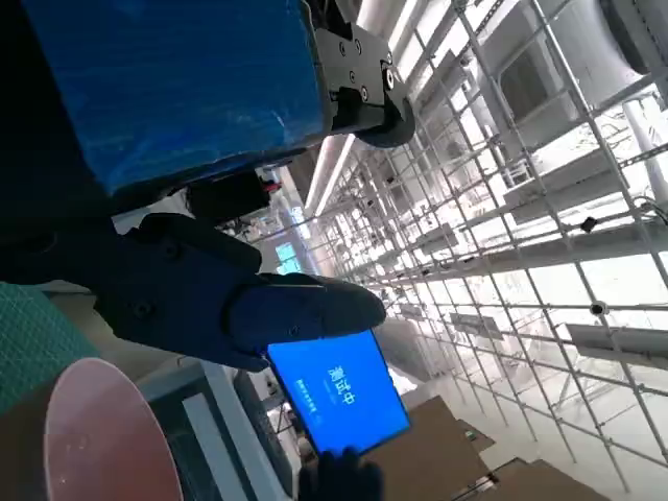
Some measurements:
**Question:** i need the depth for point (236, 414)
**Answer:** about 1.10 metres

**Question:** Estimate how far from the lens the blue screen at (339, 401) is.
**Answer:** about 1.18 metres

**Question:** Depth reading at point (269, 427)?
**Answer:** about 1.23 metres

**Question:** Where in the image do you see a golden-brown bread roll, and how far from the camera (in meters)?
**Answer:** I'd need a view that shows the golden-brown bread roll, and this one doesn't.

